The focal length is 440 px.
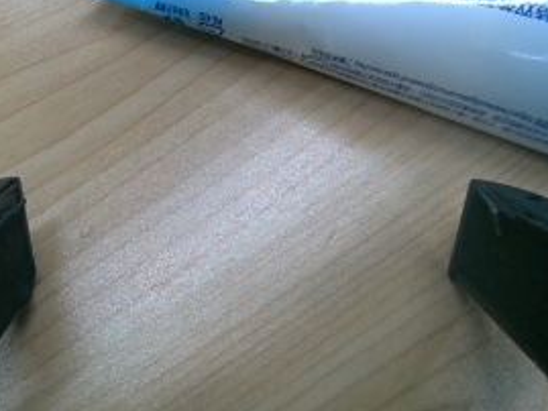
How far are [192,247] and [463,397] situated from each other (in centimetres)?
6.5

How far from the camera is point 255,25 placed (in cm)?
11.0

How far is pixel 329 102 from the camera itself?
0.122 m

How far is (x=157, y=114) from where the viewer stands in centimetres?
11.2

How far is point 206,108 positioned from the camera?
115 millimetres

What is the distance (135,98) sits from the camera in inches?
4.46

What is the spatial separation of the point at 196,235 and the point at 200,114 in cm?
3.3

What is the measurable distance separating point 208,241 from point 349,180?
0.126 feet

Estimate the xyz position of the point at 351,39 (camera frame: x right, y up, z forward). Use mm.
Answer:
(18, 39, 106)

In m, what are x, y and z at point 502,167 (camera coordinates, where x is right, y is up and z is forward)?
(0.057, 0.010, 0.121)

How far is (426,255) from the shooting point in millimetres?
109

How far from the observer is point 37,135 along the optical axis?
0.345 feet

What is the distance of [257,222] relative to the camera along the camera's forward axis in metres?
0.105

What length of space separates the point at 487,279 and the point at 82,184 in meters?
0.089

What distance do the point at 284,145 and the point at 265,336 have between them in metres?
0.048

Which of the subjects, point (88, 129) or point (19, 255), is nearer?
point (19, 255)

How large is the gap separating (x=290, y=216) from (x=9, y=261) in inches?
2.42

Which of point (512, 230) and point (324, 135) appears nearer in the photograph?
point (512, 230)

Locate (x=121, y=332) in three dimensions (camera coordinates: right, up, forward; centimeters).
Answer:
(-3.3, -2.7, 9.1)

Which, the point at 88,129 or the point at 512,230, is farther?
the point at 88,129

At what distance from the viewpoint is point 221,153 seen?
0.111m
